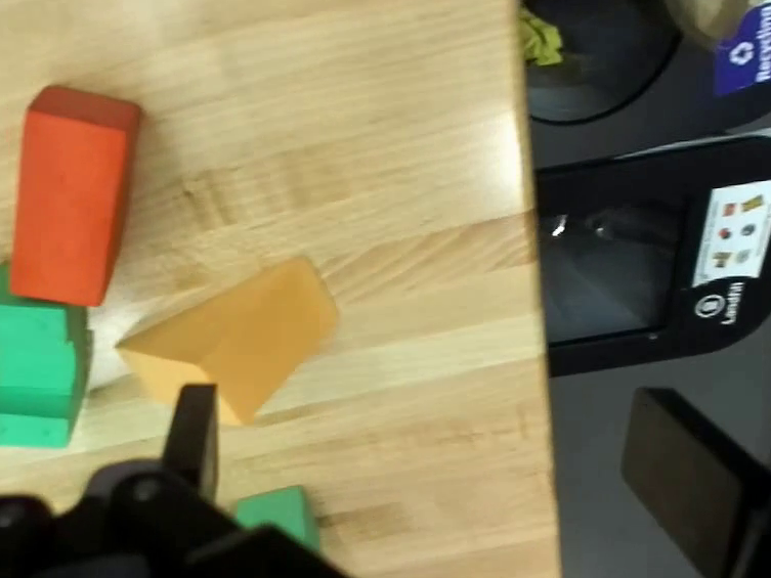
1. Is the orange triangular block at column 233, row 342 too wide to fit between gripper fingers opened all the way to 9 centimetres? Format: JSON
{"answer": false}
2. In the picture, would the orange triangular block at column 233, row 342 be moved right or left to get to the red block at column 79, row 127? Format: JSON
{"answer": "left"}
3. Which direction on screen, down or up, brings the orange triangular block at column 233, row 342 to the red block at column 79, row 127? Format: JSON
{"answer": "up"}
